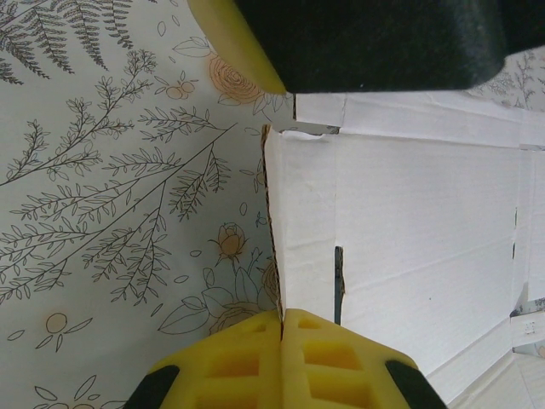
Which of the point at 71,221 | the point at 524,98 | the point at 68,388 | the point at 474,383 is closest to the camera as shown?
the point at 68,388

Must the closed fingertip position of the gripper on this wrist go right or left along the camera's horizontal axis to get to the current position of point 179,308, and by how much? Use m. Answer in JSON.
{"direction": "left", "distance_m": 0.051}

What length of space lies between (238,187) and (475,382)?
0.203 metres

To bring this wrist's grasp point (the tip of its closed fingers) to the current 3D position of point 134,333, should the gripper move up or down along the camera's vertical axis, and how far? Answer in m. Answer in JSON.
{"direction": "down", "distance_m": 0.027}

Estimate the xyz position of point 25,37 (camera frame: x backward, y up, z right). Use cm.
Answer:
(-18.2, 9.3, -13.8)

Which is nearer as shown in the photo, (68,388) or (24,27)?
(68,388)

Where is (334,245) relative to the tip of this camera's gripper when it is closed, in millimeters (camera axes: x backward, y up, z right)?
(-37, 18, 21)

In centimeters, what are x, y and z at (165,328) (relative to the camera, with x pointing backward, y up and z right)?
(-16.4, -6.1, -5.5)

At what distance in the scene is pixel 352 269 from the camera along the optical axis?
140 millimetres

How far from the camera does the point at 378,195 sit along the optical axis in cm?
14.8

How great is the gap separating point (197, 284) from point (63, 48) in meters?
0.154

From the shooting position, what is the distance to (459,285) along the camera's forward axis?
0.668 ft

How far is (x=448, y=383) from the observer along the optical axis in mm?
201

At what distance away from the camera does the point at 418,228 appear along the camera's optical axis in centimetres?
17.1

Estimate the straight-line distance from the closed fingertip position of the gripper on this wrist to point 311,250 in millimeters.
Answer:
35

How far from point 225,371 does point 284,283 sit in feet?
0.136

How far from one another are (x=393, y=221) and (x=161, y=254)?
119 millimetres

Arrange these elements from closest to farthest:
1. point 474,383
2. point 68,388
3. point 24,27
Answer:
point 68,388
point 24,27
point 474,383

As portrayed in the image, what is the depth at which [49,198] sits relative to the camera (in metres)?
0.162

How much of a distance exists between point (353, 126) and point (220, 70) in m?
0.133

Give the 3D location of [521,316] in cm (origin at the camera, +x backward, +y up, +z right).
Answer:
(-26.4, -9.0, 19.8)

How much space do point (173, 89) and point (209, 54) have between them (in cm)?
4.1

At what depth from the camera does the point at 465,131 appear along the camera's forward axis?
188 mm

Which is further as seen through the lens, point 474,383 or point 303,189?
point 474,383

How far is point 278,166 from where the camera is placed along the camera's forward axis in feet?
0.354

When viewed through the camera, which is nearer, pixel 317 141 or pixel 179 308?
pixel 317 141

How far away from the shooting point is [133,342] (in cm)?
15.7
